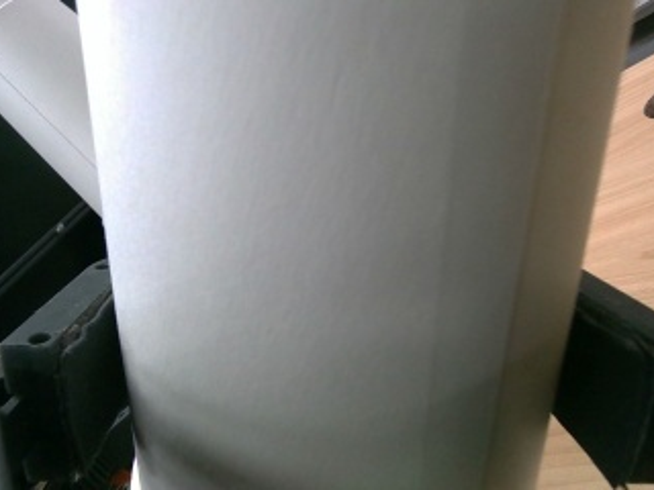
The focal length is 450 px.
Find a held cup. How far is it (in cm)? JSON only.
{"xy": [338, 246], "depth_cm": 5.4}
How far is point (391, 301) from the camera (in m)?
0.055
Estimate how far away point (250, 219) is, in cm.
5.5
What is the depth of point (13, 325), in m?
1.222
